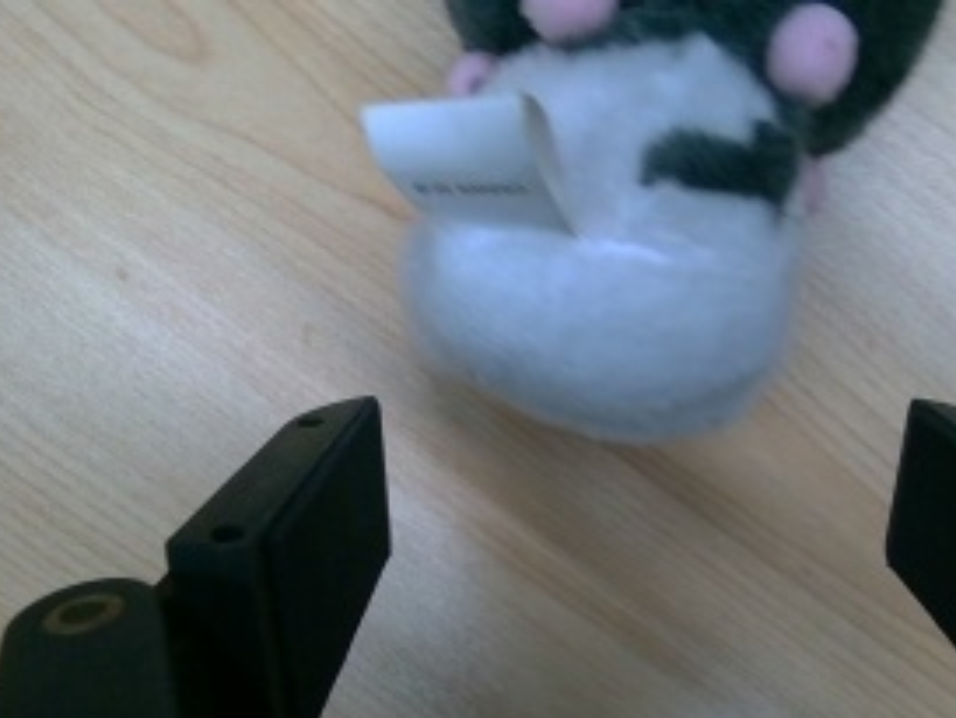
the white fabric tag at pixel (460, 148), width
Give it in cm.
About 1.7 cm
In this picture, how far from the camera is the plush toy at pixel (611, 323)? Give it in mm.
About 83 mm
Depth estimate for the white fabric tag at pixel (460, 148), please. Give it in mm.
About 71 mm
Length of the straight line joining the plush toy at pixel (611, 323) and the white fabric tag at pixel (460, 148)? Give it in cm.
About 2.4 cm
